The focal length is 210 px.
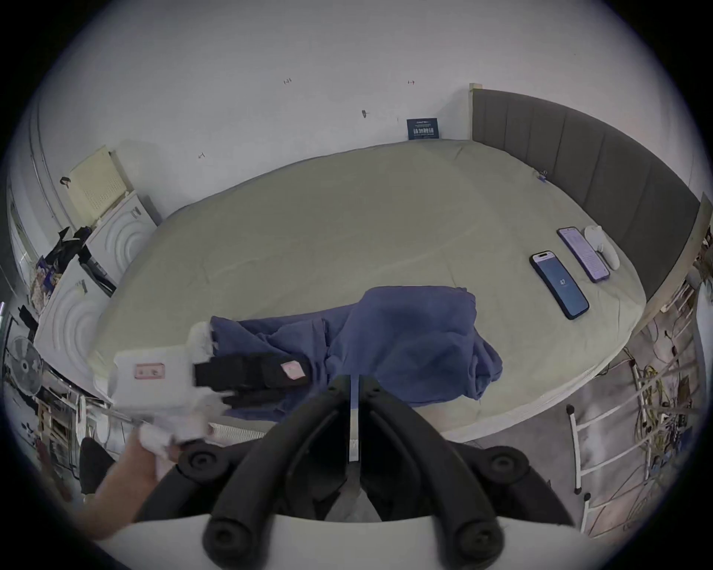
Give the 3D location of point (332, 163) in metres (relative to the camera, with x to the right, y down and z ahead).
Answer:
(-0.107, -0.548, 0.840)

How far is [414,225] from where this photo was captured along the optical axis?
424mm

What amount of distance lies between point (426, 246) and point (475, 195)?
261mm

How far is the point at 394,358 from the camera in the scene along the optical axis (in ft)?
0.702

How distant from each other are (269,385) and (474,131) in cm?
128.2

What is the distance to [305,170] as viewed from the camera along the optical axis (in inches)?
32.83

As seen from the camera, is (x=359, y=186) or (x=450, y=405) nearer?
(x=450, y=405)

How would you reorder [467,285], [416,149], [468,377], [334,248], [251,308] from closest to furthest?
[468,377], [467,285], [251,308], [334,248], [416,149]

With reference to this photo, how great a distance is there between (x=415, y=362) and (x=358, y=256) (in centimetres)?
23.6

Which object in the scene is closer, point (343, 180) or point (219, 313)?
point (219, 313)

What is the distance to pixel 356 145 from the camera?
38.31 inches

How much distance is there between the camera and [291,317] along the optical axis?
322mm

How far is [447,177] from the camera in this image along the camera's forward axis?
547mm

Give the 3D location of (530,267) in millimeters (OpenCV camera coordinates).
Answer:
(328, -33, 309)

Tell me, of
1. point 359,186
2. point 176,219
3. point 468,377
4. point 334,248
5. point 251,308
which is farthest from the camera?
point 176,219

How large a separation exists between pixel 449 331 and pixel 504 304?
153 mm

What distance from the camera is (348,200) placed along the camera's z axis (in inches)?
21.55

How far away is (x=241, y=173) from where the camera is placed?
3.308 feet

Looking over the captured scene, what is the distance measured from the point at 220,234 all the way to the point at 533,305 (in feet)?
2.745

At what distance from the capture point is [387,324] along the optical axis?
0.226m

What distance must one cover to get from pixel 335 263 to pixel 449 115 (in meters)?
1.134

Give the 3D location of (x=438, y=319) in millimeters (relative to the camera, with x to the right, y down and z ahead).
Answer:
(88, 36, 214)

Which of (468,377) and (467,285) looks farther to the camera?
(467,285)
